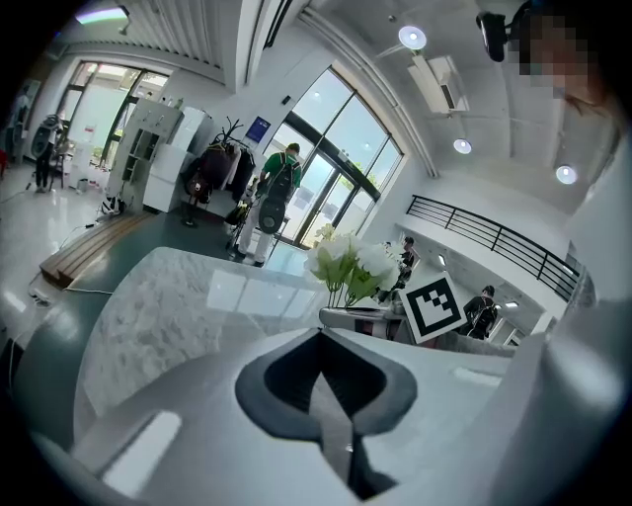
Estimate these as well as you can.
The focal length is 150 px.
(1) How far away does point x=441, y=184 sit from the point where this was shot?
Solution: 3.9 m
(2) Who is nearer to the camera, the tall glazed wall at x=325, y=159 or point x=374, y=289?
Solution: Point x=374, y=289
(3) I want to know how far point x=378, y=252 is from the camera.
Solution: 0.2 m
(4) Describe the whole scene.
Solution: A fisheye view shows a bright, high-ceilinged room with large windows, a railed upper level and several people. A gripper's dark jaws are in the foreground, with white flowers and a black-and-white marker just beyond. Near the windows, someone in a green top stands close to a rack hung with bags and clothes.
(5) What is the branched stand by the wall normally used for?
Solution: Hanging coats and bags
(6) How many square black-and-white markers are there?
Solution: One
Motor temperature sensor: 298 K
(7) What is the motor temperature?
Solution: The motor temperature is 298 K.
